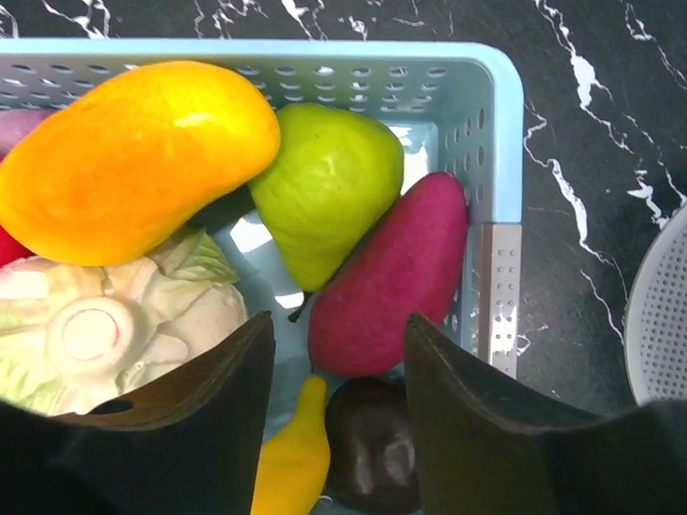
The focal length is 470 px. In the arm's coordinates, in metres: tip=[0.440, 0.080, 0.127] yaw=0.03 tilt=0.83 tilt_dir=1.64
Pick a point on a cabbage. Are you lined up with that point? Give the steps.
Cabbage: at (72, 332)
Where the gripper would land if it went straight down: (342, 299)
Error right in the picture: about -0.101 m
Error up in the picture: about -0.008 m
Picture right, in the arm's axes = (cos(yaw), sin(yaw)) = (cos(0.03), sin(0.03)) = (1.000, 0.030)
Picture up, in the arm's axes = (-sin(yaw), cos(yaw)) = (-0.030, 1.000)
Move = error right * picture right + error up * picture up = -0.101 * (1.000, 0.030) + (-0.008) * (-0.030, 1.000) = (-0.101, -0.011) m
Goal = tip + move = (0.440, 0.080) + (-0.101, -0.011) = (0.339, 0.069) m
Length of the move = sqrt((-0.101)^2 + (-0.011)^2) = 0.102 m
Lined up (within 0.02 m)? 0.102 >= 0.02, so no
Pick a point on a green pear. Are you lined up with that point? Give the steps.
Green pear: at (324, 192)
Where the gripper would land if it went straight down: (342, 299)
Error right in the picture: about -0.008 m
Error up in the picture: about 0.045 m
Picture right, in the arm's axes = (cos(yaw), sin(yaw)) = (cos(0.03), sin(0.03)) = (1.000, 0.030)
Picture up, in the arm's axes = (-sin(yaw), cos(yaw)) = (-0.030, 1.000)
Move = error right * picture right + error up * picture up = -0.008 * (1.000, 0.030) + 0.045 * (-0.030, 1.000) = (-0.009, 0.045) m
Goal = tip + move = (0.440, 0.080) + (-0.009, 0.045) = (0.431, 0.125) m
Length of the move = sqrt((-0.009)^2 + 0.045^2) = 0.046 m
Lined up (within 0.02 m)? 0.046 >= 0.02, so no
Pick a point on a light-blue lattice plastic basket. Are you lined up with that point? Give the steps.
Light-blue lattice plastic basket: at (438, 88)
Where the gripper would land if it went straight down: (342, 299)
Error right in the picture: about 0.041 m
Error up in the picture: about 0.090 m
Picture right, in the arm's axes = (cos(yaw), sin(yaw)) = (cos(0.03), sin(0.03)) = (1.000, 0.030)
Picture up, in the arm's axes = (-sin(yaw), cos(yaw)) = (-0.030, 1.000)
Move = error right * picture right + error up * picture up = 0.041 * (1.000, 0.030) + 0.090 * (-0.030, 1.000) = (0.038, 0.091) m
Goal = tip + move = (0.440, 0.080) + (0.038, 0.091) = (0.478, 0.171) m
Length of the move = sqrt(0.038^2 + 0.091^2) = 0.099 m
Lined up (within 0.02 m)? 0.099 >= 0.02, so no
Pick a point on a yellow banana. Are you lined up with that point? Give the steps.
Yellow banana: at (293, 466)
Where the gripper would land if it went straight down: (342, 299)
Error right in the picture: about -0.020 m
Error up in the picture: about -0.065 m
Picture right, in the arm's axes = (cos(yaw), sin(yaw)) = (cos(0.03), sin(0.03)) = (1.000, 0.030)
Picture up, in the arm's axes = (-sin(yaw), cos(yaw)) = (-0.030, 1.000)
Move = error right * picture right + error up * picture up = -0.020 * (1.000, 0.030) + (-0.065) * (-0.030, 1.000) = (-0.018, -0.066) m
Goal = tip + move = (0.440, 0.080) + (-0.018, -0.066) = (0.422, 0.014) m
Length of the move = sqrt((-0.018)^2 + (-0.066)^2) = 0.068 m
Lined up (within 0.02 m)? 0.068 >= 0.02, so no
